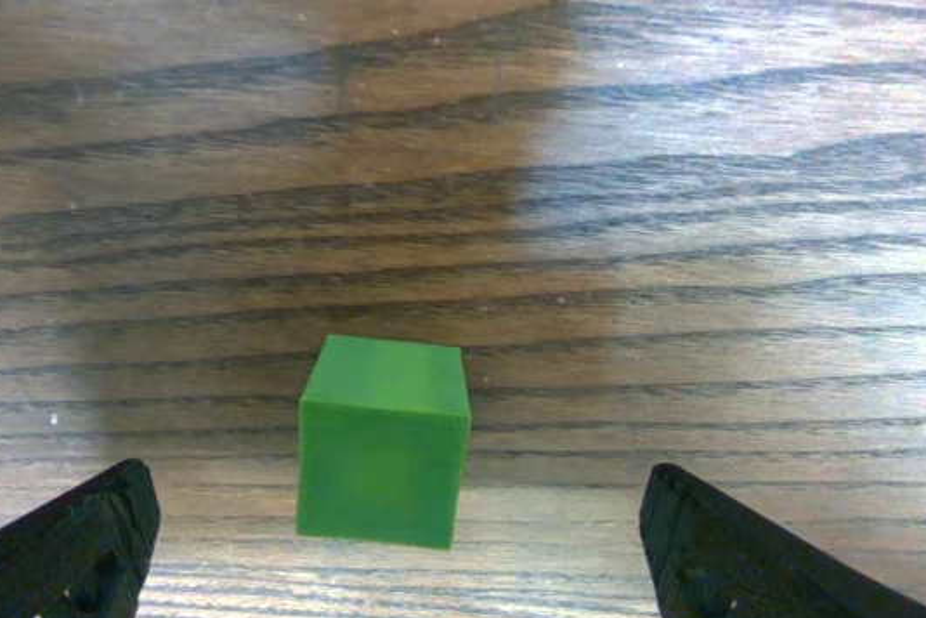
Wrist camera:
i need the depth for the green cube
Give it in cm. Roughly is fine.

9

